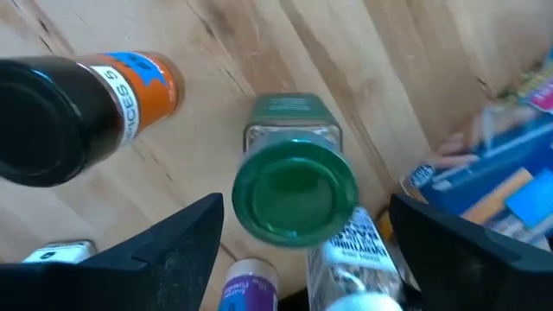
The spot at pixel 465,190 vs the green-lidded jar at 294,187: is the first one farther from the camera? Yep
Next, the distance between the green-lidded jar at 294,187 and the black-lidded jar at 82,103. Somewhere around 7.9 centimetres.
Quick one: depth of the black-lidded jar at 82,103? About 9.6 centimetres.
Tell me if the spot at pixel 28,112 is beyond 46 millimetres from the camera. Yep
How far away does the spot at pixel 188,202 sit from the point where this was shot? About 22.4 centimetres from the camera.
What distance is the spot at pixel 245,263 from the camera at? Estimated at 24.1 centimetres.
